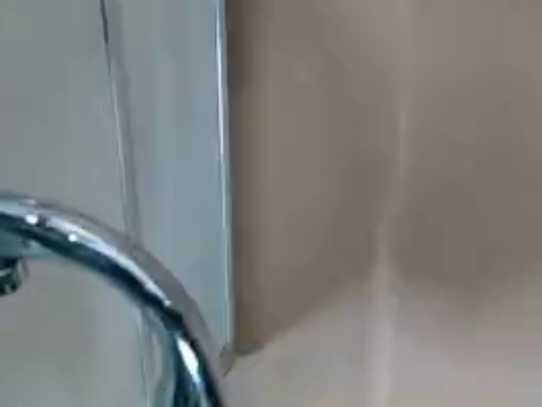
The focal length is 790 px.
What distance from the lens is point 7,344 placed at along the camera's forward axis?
18.7 cm

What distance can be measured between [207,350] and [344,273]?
0.628 feet

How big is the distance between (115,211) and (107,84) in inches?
1.43

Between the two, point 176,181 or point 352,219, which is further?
point 352,219

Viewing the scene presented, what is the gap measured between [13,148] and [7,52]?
2.1 cm

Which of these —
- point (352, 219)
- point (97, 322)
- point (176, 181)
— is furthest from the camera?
point (352, 219)

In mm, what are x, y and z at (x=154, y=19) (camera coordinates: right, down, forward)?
(-39, -61, 273)

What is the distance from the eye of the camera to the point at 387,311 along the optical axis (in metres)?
0.342

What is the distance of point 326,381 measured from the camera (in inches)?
14.74

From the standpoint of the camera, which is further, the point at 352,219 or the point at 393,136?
the point at 352,219

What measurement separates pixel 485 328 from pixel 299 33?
0.139 metres

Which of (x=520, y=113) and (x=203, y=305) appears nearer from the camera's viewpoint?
(x=520, y=113)

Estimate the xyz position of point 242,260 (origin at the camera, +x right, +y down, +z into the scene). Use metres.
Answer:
(-0.014, 0.028, 0.372)

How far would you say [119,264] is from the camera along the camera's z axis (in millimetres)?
159

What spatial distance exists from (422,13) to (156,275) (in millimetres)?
171

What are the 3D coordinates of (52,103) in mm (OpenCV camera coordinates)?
(-53, -24, 195)

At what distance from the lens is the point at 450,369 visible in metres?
0.338

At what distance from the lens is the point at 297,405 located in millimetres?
389

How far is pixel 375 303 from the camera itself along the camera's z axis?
345mm

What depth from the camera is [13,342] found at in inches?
7.43

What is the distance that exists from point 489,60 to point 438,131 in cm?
3.2

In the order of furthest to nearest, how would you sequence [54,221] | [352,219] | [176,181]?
[352,219], [176,181], [54,221]

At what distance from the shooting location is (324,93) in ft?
1.047
